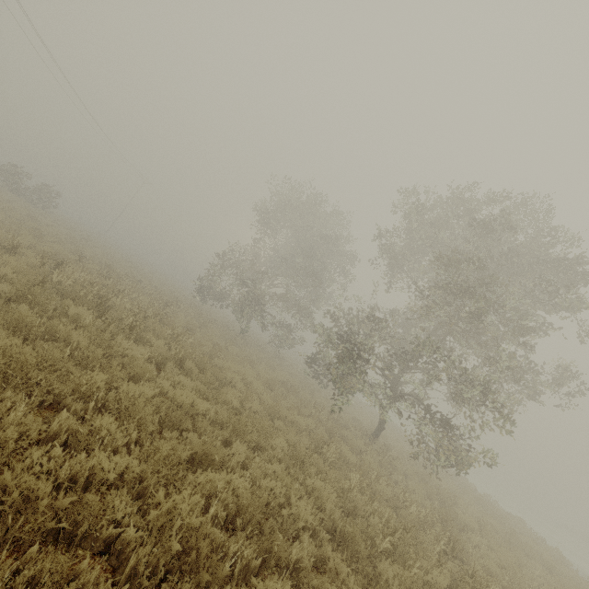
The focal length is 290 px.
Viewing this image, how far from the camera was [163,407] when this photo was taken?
231 inches

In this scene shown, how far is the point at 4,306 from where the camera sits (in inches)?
231

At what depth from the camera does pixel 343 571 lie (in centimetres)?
399

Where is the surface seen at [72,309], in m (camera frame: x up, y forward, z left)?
(-0.38, 7.28, 5.50)

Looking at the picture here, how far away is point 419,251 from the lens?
18109 mm

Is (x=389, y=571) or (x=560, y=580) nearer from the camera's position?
(x=389, y=571)

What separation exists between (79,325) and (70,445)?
14.1 feet

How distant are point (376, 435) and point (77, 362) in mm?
13538

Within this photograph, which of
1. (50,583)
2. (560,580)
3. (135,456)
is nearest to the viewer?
(50,583)

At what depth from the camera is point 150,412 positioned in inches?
192

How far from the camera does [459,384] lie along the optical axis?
1012 cm

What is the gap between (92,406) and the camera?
459 centimetres

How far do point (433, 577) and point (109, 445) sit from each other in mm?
6399

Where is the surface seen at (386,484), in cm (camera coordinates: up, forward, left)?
(-574, 890, -277)

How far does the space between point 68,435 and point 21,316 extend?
273 cm

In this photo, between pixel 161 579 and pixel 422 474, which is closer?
pixel 161 579

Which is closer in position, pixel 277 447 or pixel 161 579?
pixel 161 579

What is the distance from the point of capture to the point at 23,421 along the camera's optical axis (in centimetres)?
354

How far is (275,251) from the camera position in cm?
2870

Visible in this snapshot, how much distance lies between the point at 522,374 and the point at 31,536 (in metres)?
15.7

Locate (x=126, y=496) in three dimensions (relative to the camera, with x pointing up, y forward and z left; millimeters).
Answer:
(-2513, 3664, 2090)

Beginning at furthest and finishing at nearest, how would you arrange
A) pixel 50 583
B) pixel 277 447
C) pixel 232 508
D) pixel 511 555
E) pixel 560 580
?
pixel 560 580 > pixel 511 555 > pixel 277 447 > pixel 232 508 > pixel 50 583

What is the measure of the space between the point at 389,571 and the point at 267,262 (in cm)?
2420
